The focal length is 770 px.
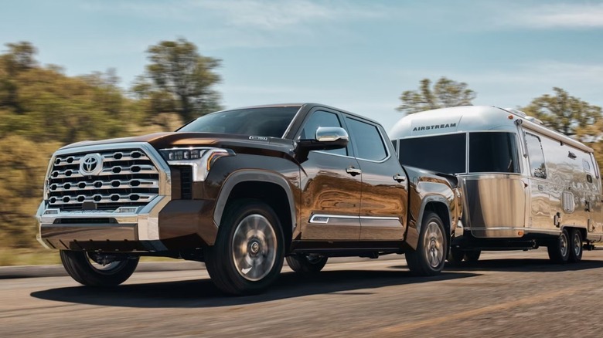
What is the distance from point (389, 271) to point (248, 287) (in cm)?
492

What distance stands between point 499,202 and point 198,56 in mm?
15911

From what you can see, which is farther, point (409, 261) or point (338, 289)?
point (409, 261)

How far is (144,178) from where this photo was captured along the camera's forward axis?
639cm

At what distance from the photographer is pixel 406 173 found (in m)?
9.64

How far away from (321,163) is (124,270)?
93.1 inches

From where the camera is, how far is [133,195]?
21.0ft

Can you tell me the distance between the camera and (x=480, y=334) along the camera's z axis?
16.4 ft

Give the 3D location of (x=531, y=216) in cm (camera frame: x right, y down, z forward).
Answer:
(385, 80, 1282)

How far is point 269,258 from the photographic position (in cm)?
707

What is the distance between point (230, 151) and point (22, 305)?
7.03 ft

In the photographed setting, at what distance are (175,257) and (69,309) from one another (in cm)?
110

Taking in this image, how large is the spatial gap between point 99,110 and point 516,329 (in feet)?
59.4

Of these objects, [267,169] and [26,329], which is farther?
[267,169]

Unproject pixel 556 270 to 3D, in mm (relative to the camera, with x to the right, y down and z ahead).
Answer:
(3857, 1539, 11586)

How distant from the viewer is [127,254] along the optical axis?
6.87 m

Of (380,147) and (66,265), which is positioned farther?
(380,147)

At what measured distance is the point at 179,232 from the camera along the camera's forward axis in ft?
20.5

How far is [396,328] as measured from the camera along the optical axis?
5.19 metres

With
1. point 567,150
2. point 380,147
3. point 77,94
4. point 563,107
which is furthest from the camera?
point 563,107

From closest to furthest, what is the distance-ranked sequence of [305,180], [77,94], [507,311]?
1. [507,311]
2. [305,180]
3. [77,94]

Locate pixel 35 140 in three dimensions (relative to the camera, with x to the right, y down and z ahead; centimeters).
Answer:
(-662, -72, 1902)

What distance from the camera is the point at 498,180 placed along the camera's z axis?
12.2 m
